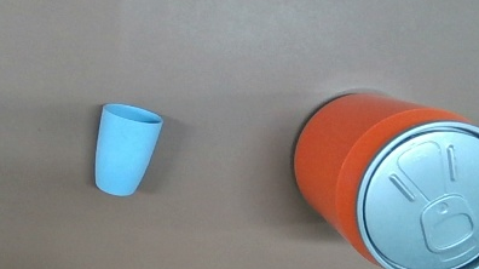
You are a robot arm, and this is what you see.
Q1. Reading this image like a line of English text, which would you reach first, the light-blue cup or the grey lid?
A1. the light-blue cup

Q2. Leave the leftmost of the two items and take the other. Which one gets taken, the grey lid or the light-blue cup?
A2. the grey lid

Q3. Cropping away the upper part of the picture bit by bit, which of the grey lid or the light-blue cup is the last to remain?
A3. the grey lid

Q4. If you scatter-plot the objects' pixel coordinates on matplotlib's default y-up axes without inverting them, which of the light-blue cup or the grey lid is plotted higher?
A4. the grey lid

